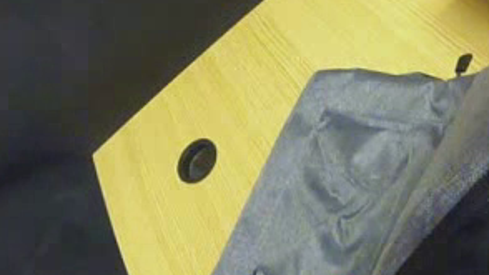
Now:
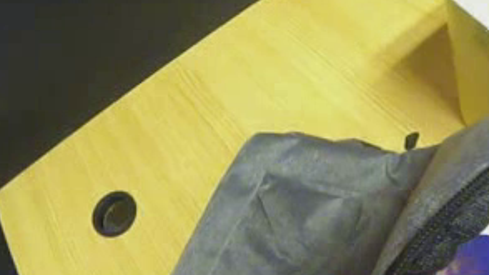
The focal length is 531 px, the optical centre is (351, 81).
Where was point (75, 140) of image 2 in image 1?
[166, 95]
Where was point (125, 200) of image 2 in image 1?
[207, 147]
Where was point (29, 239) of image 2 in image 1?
[122, 192]
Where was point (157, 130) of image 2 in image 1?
[236, 78]
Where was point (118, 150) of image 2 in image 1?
[203, 100]
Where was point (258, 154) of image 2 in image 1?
[319, 91]
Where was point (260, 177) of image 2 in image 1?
[319, 115]
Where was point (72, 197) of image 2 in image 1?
[160, 149]
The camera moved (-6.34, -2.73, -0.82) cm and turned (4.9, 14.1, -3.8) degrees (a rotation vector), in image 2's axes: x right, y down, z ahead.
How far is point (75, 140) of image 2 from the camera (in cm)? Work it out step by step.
In image 1: (166, 95)
Lens distortion: too large to triangulate
Estimated depth ≈ 59.8 cm
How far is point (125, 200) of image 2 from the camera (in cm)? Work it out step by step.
In image 1: (207, 147)
Lens distortion: too large to triangulate
Estimated depth ≈ 53.3 cm
